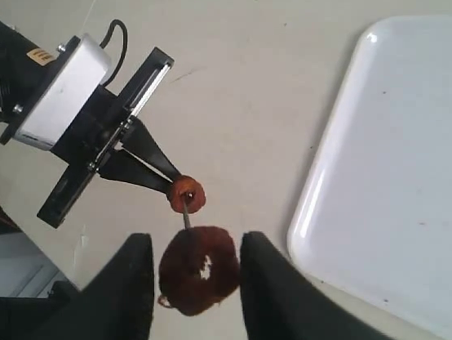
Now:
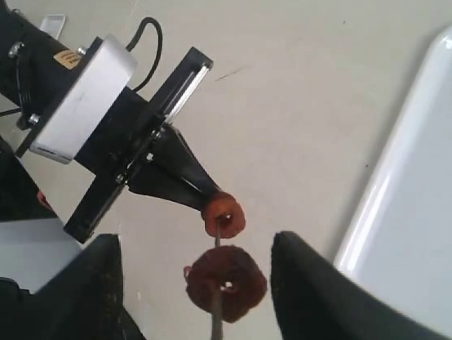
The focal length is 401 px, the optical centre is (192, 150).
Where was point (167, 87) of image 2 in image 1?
[133, 82]
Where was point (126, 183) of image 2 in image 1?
[97, 170]
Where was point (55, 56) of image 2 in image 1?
[28, 54]
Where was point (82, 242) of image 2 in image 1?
[56, 228]
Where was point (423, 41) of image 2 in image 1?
[350, 39]
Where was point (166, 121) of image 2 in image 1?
[133, 114]
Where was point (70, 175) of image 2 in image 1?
[28, 183]
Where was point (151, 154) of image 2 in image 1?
[120, 143]
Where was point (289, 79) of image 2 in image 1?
[239, 78]
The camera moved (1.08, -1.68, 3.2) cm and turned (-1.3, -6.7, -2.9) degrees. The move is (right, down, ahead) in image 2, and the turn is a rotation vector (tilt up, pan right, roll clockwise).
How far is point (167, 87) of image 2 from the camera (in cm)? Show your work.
Same point in image 1: (133, 82)
Lens distortion: small
Corrected for the turn = (133, 82) rotated by (1.3, 6.7, 2.9) degrees = (184, 72)
Disparity in x = 184 - 167 = 17 px
Pixels from centre = 184 - 192 = -8 px
Depth = (focal length × move right - pixels from centre × move ahead) / disparity = (401 × 1.08 - (-8) × 3.2) / 17 = (433.08 - (-25.6)) / 17 = 458.68 / 17 = 27.0 cm
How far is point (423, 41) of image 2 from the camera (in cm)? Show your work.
Same point in image 1: (350, 39)
Lens distortion: small
Corrected for the turn = (350, 39) rotated by (1.3, 6.7, 2.9) degrees = (414, 32)
Disparity in x = 414 - 423 = -9 px, too small to triangulate
Estimated depth ≈ 37.0 cm
